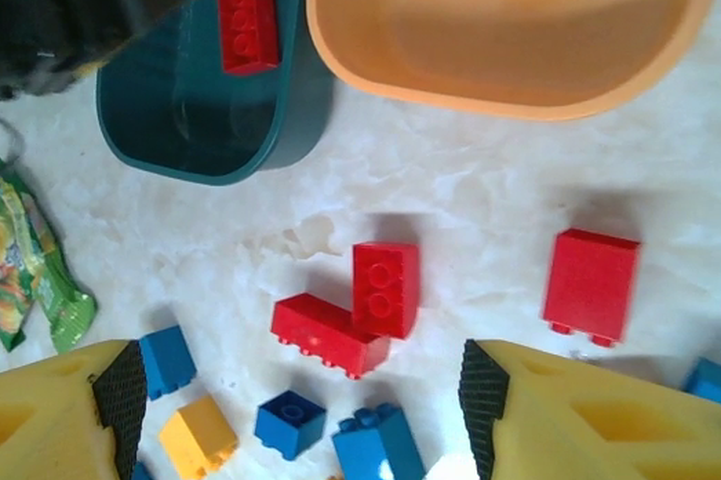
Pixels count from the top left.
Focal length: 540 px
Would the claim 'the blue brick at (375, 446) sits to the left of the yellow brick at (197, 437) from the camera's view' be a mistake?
yes
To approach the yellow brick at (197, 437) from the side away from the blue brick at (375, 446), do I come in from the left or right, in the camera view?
left
